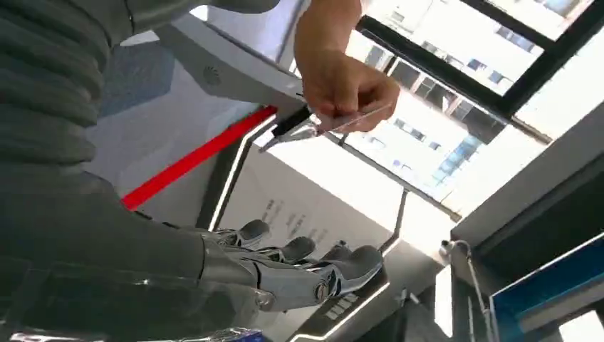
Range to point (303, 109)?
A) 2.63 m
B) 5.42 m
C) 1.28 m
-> C) 1.28 m
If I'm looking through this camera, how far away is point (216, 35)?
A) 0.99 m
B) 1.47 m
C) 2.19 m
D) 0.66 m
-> B) 1.47 m
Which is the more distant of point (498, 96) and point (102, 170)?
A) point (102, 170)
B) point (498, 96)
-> B) point (498, 96)
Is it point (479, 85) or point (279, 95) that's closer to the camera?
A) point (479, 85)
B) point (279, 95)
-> B) point (279, 95)
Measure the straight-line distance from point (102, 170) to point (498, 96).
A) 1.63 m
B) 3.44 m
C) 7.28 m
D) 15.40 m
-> B) 3.44 m
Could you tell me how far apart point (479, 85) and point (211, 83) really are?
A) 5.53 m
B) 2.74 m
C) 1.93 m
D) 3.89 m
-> B) 2.74 m
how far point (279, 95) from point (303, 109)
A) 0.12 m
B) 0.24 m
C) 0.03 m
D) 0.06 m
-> A) 0.12 m
